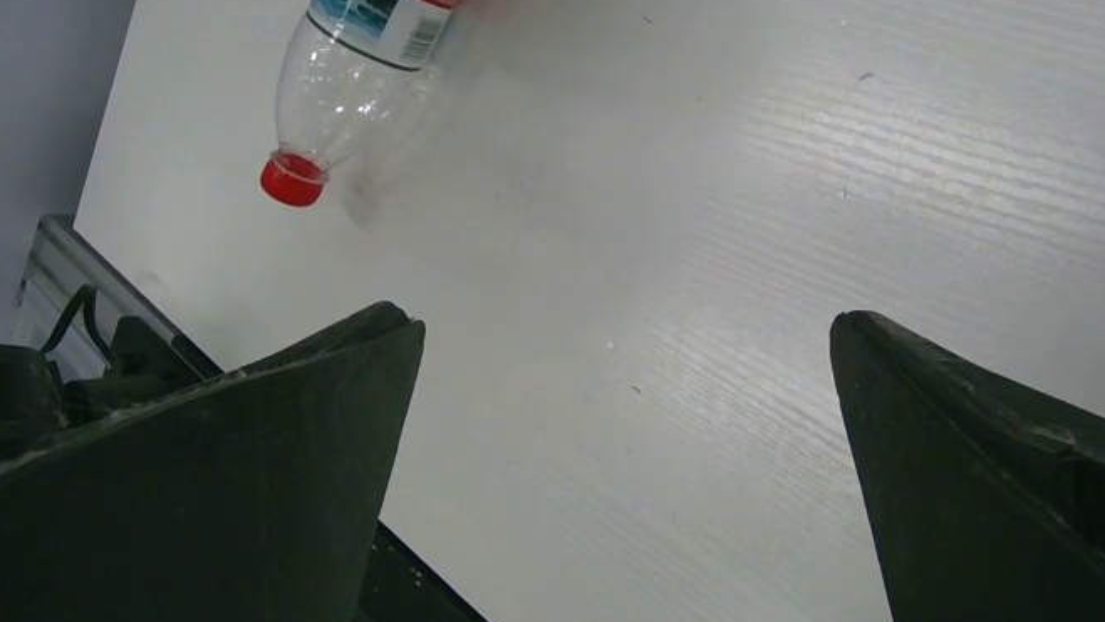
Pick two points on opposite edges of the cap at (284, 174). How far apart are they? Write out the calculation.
Real size ≈ 3.3 cm
Edges: (265, 165), (320, 193)
Apparent size = sqrt((320 - 265)^2 + (193 - 165)^2) = 62 px
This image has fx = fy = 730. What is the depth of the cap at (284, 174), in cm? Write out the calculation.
Distance from the camera = focal length * real size / apparent size = 730 * 3.3 / 62 = 38.9 cm
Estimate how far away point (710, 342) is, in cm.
30.8
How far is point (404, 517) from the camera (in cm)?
39.3
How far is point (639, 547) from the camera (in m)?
0.317
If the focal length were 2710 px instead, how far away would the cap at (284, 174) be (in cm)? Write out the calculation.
Distance from the camera = focal length * real size / apparent size = 2710 * 3.3 / 62 = 144.2 cm
